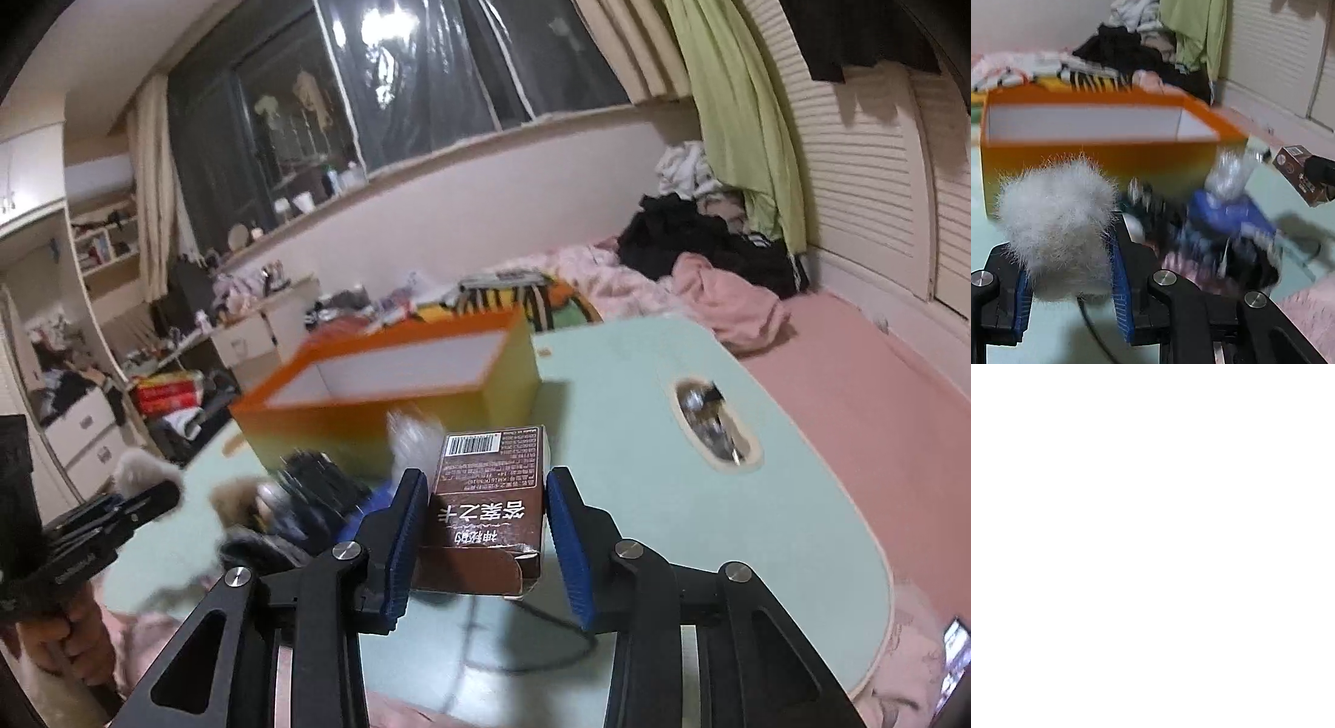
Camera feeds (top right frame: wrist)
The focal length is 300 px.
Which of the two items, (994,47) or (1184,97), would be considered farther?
(994,47)

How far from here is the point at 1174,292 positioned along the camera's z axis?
0.259 ft

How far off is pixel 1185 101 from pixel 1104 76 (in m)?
0.165

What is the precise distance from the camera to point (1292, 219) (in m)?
0.299

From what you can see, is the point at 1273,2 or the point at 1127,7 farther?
the point at 1127,7

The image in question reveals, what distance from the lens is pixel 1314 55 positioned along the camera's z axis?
0.897m

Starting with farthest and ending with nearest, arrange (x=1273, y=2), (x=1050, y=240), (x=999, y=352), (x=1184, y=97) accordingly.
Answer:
(x=1273, y=2) > (x=1184, y=97) > (x=999, y=352) > (x=1050, y=240)

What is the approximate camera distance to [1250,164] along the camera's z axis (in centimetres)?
26.0

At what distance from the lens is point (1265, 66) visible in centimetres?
108.2

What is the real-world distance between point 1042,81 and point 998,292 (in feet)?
1.253

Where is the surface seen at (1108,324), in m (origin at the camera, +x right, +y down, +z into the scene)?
(-0.021, 0.084, 0.164)

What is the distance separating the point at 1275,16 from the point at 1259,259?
43.61 inches

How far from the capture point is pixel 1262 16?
3.316 feet

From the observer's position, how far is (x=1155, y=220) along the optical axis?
0.203 m

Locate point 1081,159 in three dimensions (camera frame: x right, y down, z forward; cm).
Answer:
(-4.9, -1.5, 20.4)

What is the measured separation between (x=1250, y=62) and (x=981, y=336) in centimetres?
127.0

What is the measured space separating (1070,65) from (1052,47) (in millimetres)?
1030

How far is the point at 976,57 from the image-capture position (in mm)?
1115

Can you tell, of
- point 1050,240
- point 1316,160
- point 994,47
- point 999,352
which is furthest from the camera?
point 994,47

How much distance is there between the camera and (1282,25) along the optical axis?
0.955 metres

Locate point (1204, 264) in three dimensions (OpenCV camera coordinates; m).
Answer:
(0.032, 0.049, 0.176)

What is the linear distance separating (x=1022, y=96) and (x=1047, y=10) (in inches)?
47.72

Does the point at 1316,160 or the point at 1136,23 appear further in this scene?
the point at 1136,23
